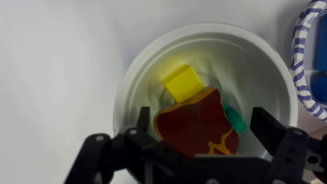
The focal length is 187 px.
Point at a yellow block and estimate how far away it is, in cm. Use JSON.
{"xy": [183, 83], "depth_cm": 18.3}
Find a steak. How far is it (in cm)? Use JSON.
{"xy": [196, 125], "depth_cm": 16.9}
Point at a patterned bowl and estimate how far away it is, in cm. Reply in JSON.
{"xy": [299, 55], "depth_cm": 18.0}
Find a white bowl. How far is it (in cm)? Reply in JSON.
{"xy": [207, 27], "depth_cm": 13.8}
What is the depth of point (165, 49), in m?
0.144
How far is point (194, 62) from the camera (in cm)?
18.4
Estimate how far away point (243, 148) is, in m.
0.207
